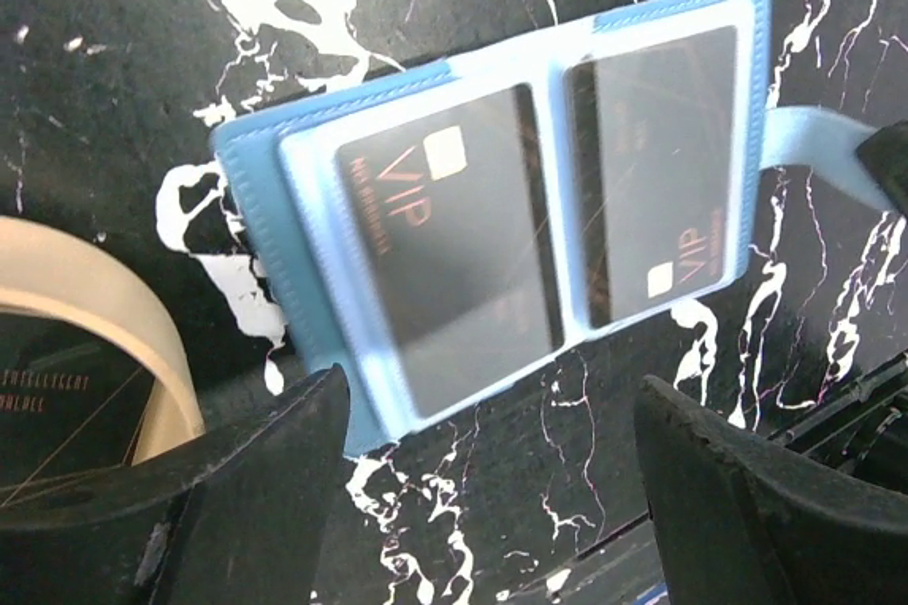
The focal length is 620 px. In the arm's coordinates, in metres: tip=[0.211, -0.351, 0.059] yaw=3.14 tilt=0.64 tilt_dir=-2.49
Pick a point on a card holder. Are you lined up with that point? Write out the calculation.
Card holder: pixel (466, 216)
Where the gripper would land, going straight down: (431, 328)
Gap right in the picture ≈ 0.012 m
Gap up in the picture ≈ 0.030 m
Picture right, in the arm's axes = (cos(yaw), sin(yaw)) = (cos(3.14), sin(3.14)) = (-1.000, 0.002)
Picture up, in the arm's axes = (-sin(yaw), cos(yaw)) = (-0.002, -1.000)
Move = gap right × picture right + gap up × picture up = 0.012 × (-1.000, 0.002) + 0.030 × (-0.002, -1.000) = (-0.012, -0.030) m
Goal = tip + move = (0.211, -0.351) + (-0.012, -0.030) = (0.199, -0.381) m
Length of the move = √((-0.012)² + (-0.030)²) = 0.032 m
Lined up (within 0.02 m)? 0.032 ≥ 0.02, so no
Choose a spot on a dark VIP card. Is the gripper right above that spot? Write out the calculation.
Dark VIP card: pixel (653, 106)
Where the gripper would land, going straight down: (431, 328)
Gap right in the picture ≈ 0.069 m
Gap up in the picture ≈ 0.054 m
Picture right, in the arm's axes = (cos(yaw), sin(yaw)) = (cos(3.14), sin(3.14)) = (-1.000, 0.002)
Picture up, in the arm's axes = (-sin(yaw), cos(yaw)) = (-0.002, -1.000)
Move = gap right × picture right + gap up × picture up = 0.069 × (-1.000, 0.002) + 0.054 × (-0.002, -1.000) = (-0.069, -0.054) m
Goal = tip + move = (0.211, -0.351) + (-0.069, -0.054) = (0.142, -0.405) m
Length of the move = √((-0.069)² + (-0.054)²) = 0.088 m
Lined up (within 0.02 m)? 0.088 ≥ 0.02, so no
